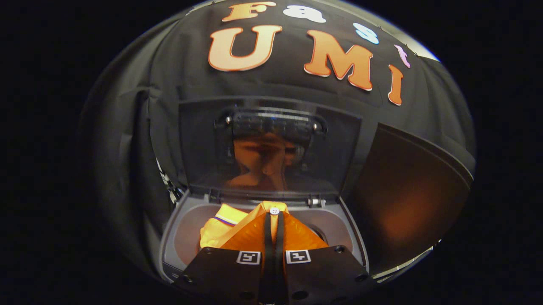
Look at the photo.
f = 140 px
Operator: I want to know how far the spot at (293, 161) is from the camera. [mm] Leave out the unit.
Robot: 272
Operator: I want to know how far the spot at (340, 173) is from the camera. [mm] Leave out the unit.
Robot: 284
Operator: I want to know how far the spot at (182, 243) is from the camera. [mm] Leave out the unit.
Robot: 171
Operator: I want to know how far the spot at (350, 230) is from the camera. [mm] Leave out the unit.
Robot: 223
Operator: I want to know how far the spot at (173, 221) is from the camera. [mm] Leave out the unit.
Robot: 196
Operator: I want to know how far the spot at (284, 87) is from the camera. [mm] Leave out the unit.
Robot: 497
